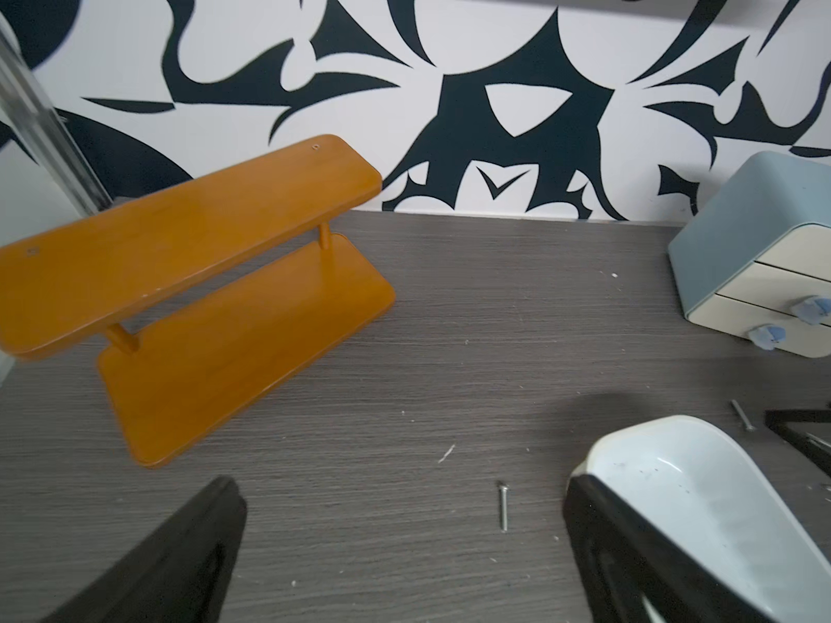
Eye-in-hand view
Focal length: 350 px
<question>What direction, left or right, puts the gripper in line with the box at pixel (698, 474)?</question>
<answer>The answer is right.</answer>
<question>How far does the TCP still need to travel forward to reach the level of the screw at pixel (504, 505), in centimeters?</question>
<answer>The screw at pixel (504, 505): 14.2 cm.</answer>
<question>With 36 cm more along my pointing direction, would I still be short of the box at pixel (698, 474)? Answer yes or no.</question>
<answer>no</answer>
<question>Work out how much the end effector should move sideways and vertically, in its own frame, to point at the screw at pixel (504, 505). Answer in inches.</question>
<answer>It's 3.9 in right and 8.3 in down in the gripper's frame.</answer>
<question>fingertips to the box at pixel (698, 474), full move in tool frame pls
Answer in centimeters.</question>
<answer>In the end effector's frame, the offset from the fingertips to the box at pixel (698, 474) is 28.9 cm right, 20.0 cm down and 16.3 cm forward.</answer>
